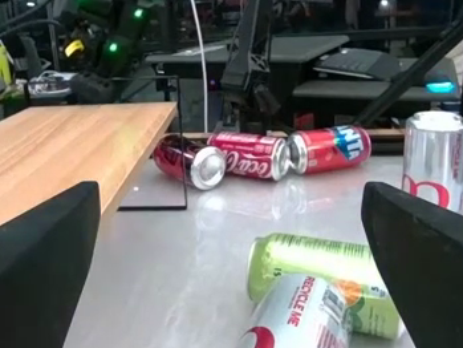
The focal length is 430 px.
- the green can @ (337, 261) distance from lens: 13 in
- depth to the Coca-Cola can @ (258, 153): 25 in
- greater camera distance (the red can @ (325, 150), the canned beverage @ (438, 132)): The red can
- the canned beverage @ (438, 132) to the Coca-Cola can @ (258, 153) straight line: 10 in
